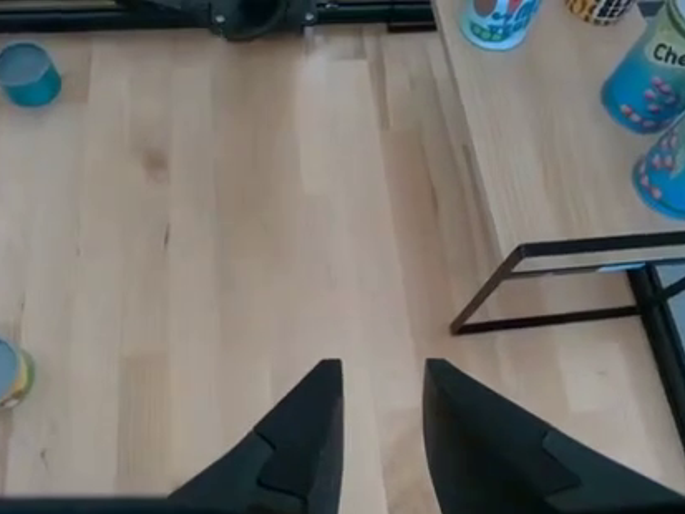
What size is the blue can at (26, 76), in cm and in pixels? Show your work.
Actual span ≈ 7.2 cm
Edge pixels: (11, 45), (41, 104)
Apparent span = √((41 - 11)² + (104 - 45)²) = 66 px
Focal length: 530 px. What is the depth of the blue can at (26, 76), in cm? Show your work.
Distance from the camera = focal length × actual span / apparent span = 530 × 7.2 / 66 = 57.8 cm
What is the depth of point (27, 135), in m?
0.589
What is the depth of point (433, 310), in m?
0.539
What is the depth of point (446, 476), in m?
0.089
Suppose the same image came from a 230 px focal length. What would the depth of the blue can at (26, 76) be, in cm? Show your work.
Distance from the camera = focal length × actual span / apparent span = 230 × 7.2 / 66 = 25.1 cm
